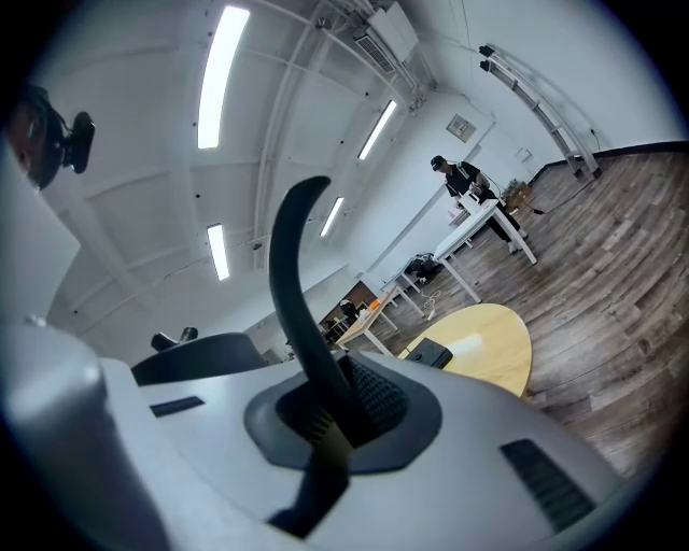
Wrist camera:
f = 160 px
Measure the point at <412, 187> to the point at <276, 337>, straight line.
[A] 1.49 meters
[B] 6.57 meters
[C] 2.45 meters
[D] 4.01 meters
B
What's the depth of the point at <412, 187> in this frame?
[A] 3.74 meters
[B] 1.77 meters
A
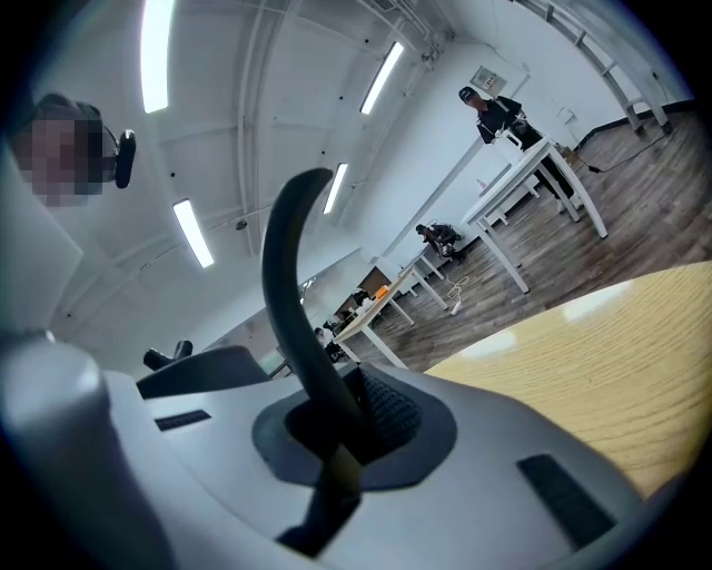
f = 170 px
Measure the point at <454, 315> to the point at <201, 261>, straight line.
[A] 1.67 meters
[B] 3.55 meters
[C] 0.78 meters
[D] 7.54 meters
B
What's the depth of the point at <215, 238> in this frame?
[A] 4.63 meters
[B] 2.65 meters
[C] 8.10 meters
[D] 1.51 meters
B
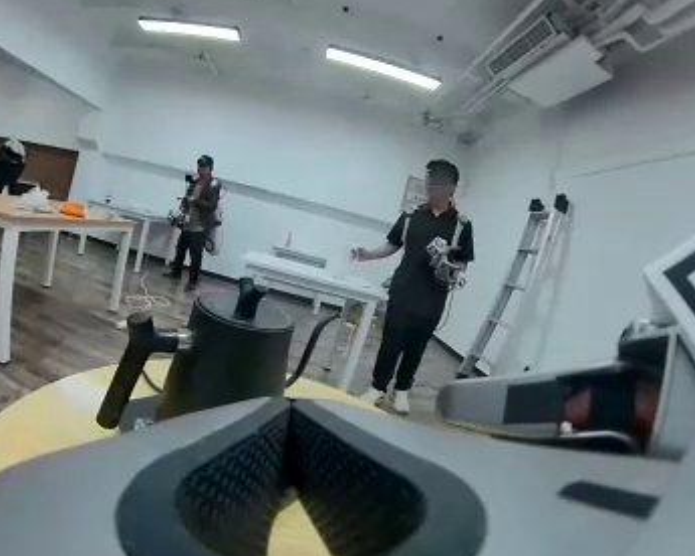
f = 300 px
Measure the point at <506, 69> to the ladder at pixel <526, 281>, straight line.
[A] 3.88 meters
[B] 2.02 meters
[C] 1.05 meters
B
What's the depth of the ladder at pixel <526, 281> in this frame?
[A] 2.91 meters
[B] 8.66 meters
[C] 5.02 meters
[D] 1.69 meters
A
